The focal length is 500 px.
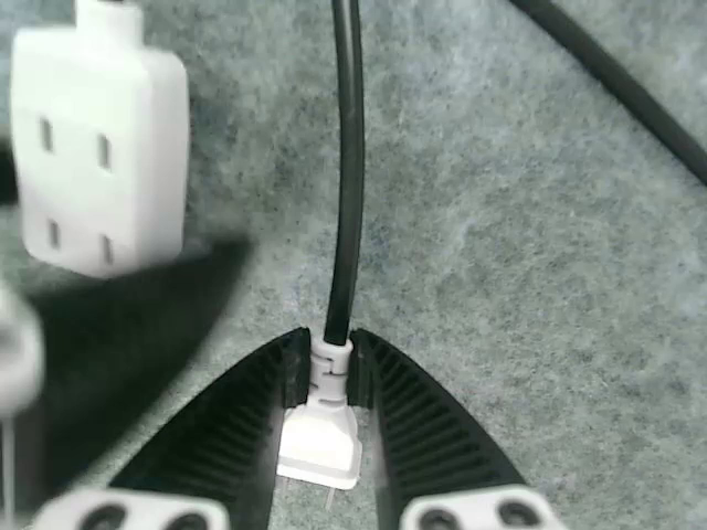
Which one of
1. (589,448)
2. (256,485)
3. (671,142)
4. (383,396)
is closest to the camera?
(256,485)

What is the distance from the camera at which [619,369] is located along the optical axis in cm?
14.3

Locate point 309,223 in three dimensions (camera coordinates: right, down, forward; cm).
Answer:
(-1.0, -1.0, 13.2)

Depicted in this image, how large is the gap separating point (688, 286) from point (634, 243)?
0.02 m

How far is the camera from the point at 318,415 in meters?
0.12

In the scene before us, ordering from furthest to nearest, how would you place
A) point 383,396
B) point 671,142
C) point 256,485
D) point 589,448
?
point 589,448 > point 671,142 > point 383,396 > point 256,485

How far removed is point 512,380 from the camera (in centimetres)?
14.4

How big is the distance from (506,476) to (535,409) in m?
0.07

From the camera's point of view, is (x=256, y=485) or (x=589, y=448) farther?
(x=589, y=448)

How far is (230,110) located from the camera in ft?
0.41

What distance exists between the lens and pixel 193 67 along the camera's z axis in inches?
4.77

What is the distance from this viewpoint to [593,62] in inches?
4.69

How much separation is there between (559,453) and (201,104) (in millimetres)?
141

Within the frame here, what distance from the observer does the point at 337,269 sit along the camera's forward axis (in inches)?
4.57

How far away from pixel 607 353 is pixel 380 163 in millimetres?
83

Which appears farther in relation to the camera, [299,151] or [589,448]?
[589,448]

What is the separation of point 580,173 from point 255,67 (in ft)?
0.28

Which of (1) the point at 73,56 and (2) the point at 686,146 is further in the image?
(2) the point at 686,146

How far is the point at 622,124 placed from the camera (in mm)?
124

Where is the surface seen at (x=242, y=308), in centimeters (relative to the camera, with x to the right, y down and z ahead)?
(-2.9, 1.4, 13.9)

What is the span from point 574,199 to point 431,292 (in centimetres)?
4.4

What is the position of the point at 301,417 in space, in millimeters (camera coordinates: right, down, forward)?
(-12, 39, 125)

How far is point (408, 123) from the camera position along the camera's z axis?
0.408 ft
